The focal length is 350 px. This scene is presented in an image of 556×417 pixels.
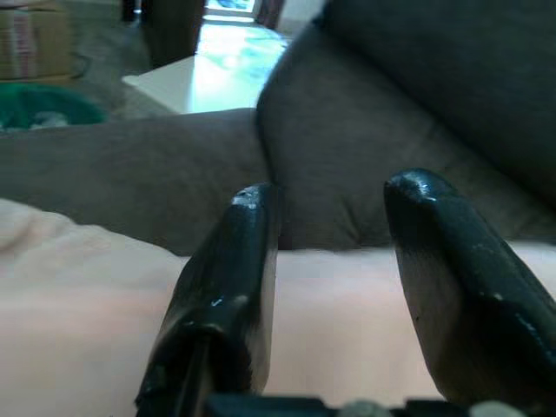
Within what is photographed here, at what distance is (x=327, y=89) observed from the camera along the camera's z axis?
48.8 cm

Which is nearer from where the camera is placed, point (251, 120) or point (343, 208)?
point (343, 208)

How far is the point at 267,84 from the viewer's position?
0.557m

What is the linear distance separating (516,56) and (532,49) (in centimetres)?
1.3

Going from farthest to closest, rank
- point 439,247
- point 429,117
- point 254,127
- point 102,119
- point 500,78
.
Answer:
point 102,119, point 254,127, point 429,117, point 500,78, point 439,247

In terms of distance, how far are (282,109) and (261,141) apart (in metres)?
0.068

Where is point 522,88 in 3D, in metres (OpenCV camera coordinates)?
(0.252, -0.114, 0.360)

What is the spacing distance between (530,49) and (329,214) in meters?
0.281

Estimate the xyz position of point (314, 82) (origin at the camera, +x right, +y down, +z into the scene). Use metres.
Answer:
(0.052, -0.165, 0.497)

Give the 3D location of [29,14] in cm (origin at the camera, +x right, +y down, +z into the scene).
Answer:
(-61.5, -45.6, 86.9)

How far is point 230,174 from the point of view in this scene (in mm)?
510

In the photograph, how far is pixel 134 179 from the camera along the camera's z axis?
41.8 centimetres

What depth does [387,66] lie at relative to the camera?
1.502ft

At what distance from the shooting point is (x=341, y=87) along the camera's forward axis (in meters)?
0.482

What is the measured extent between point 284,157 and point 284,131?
1.50 inches

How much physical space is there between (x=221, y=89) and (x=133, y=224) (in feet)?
2.387

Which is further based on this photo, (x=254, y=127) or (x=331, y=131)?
(x=254, y=127)

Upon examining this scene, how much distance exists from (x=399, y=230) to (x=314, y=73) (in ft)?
1.489

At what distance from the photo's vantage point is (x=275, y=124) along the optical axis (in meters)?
0.524

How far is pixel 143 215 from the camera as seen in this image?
0.405 m

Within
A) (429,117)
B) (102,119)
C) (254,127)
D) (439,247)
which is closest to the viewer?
(439,247)

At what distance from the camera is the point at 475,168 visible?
0.423 metres

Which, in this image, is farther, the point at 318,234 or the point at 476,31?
the point at 318,234
